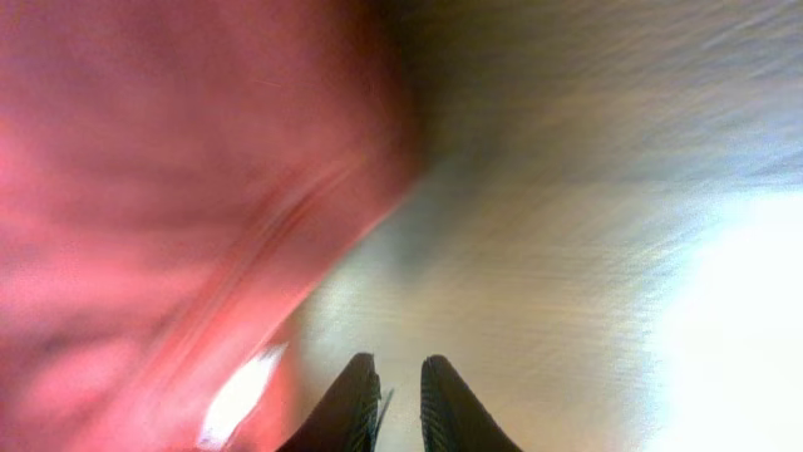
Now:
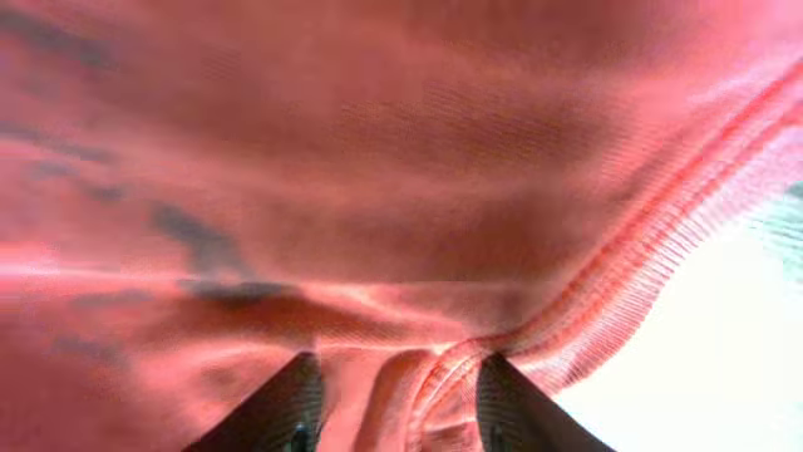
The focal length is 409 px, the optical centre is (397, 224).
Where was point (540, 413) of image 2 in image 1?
on the gripper
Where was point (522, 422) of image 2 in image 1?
on the gripper
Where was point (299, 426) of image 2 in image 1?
on the gripper
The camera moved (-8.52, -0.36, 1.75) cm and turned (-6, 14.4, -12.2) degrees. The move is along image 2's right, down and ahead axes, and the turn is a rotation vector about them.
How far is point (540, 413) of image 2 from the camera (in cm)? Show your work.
Same point in image 1: it moves with the camera, so can't triangulate
Estimated depth: about 6.4 cm
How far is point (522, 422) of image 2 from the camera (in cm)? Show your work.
Same point in image 1: it moves with the camera, so can't triangulate
Estimated depth: about 6.5 cm
